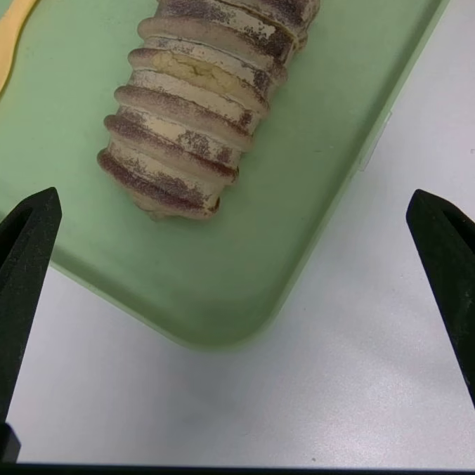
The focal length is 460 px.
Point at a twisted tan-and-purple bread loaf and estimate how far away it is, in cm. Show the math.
Pixel: (225, 33)
Opposite edges: (132, 50), (268, 103)
Size in the image = √((268 - 132)² + (103 - 50)²) = 146 px
True size ≈ 6.1 cm
Depth = focal length × true size / size in the image = 460 × 6.1 / 146 = 19.2 cm
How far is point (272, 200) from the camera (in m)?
0.22
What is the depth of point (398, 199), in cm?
20.7
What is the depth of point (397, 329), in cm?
20.4
